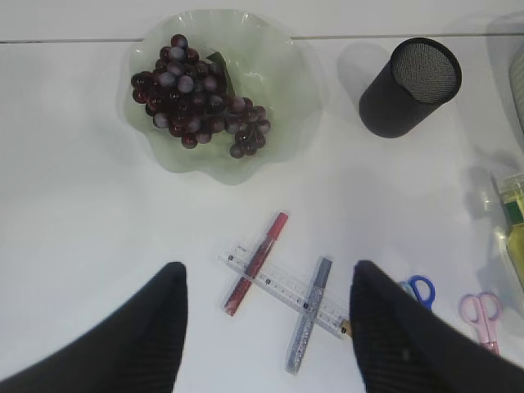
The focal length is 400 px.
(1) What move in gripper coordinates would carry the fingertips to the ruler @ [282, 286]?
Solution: 0.019 meters to the right, 0.207 meters down, 0.291 meters forward
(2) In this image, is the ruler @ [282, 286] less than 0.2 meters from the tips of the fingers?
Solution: no
